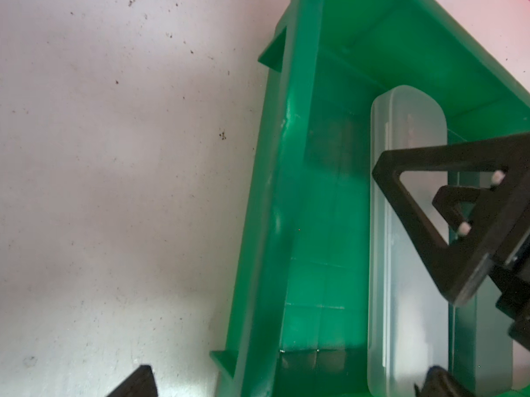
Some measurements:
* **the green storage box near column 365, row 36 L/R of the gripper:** Right.
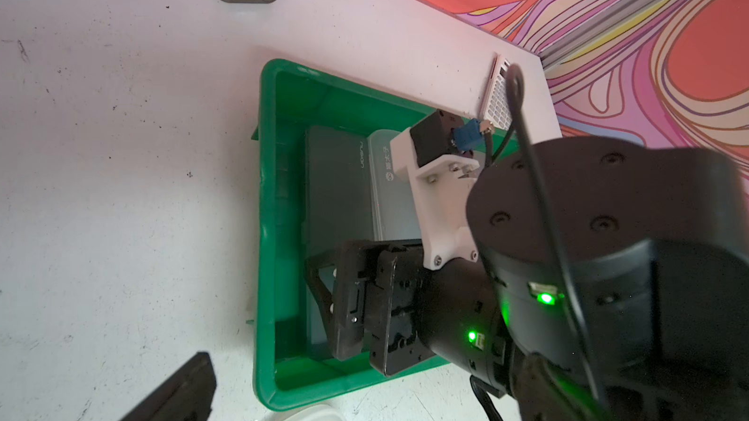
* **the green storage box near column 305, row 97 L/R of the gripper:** Left.
